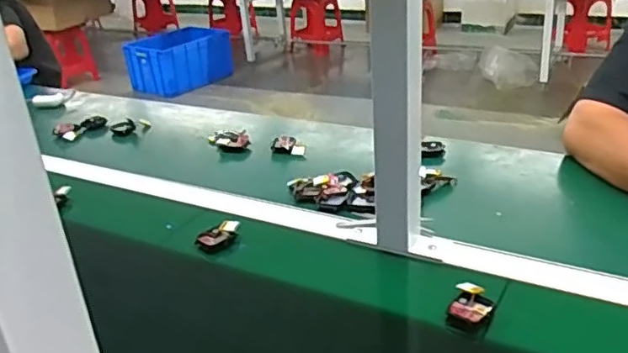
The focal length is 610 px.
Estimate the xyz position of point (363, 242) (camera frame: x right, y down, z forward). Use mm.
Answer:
(58, 77, 711)

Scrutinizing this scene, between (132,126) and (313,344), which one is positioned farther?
(132,126)

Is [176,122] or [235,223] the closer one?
[235,223]

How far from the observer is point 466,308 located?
580 millimetres

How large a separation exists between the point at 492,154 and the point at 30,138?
74.4 cm

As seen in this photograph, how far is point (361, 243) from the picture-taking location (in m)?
0.713

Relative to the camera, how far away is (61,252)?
263mm

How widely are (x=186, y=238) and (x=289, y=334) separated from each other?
0.173 m

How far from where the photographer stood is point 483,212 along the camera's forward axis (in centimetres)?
79.5

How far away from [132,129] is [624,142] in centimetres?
78.4

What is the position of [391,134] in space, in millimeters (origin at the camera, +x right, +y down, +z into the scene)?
(79, -44, 627)

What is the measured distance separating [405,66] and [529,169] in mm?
355

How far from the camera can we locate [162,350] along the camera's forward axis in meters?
0.623

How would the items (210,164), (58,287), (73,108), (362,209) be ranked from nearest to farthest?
1. (58,287)
2. (362,209)
3. (210,164)
4. (73,108)

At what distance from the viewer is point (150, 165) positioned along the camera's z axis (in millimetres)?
1027

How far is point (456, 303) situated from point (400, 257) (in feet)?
0.378

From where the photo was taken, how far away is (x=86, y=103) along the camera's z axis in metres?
1.243

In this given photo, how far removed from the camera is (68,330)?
0.917ft

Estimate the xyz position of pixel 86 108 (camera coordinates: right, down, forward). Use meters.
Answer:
(-0.459, -0.137, 1.226)

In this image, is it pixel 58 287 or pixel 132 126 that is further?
pixel 132 126

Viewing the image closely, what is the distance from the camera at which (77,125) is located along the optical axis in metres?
1.085

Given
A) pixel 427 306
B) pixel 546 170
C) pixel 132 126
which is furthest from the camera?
pixel 132 126

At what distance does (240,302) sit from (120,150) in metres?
0.489
